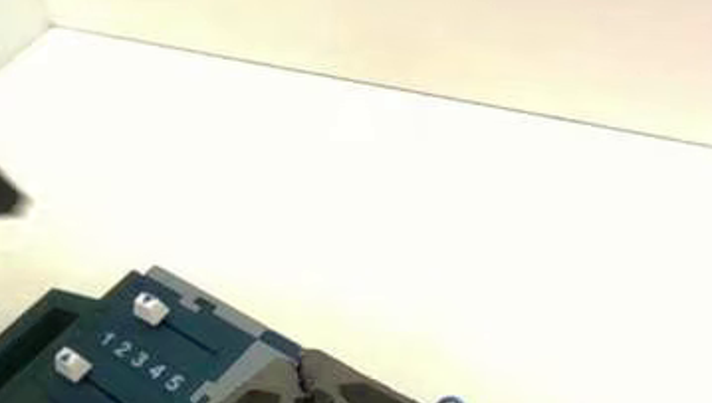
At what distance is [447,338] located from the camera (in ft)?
1.891

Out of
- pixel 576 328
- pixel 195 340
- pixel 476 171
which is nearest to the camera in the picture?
pixel 195 340

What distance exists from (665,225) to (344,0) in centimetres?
32.3

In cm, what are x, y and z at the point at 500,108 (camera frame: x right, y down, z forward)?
(12.0, -7.9, 75.1)

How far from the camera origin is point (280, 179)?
71.7cm

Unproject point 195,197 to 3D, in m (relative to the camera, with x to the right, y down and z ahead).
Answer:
(-0.140, -0.003, 0.716)

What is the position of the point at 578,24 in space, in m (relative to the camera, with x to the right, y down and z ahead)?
(0.162, -0.131, 0.664)

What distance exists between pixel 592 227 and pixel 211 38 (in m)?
0.433

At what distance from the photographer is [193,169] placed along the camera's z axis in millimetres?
744

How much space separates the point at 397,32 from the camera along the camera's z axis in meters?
0.745

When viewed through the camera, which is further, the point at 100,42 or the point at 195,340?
the point at 100,42

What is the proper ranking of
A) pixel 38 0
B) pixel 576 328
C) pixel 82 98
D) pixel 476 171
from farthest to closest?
pixel 38 0
pixel 82 98
pixel 476 171
pixel 576 328

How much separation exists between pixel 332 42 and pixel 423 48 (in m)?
0.093

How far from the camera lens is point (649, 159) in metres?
0.681

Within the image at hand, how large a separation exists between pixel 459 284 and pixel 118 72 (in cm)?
47.2

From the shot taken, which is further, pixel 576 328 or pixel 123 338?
pixel 576 328

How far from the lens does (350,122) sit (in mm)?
764

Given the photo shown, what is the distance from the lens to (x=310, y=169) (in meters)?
0.724

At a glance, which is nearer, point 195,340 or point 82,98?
point 195,340

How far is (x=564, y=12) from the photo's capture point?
663mm

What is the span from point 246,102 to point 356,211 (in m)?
0.199

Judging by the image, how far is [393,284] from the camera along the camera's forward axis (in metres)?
0.616

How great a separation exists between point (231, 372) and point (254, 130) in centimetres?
35.1
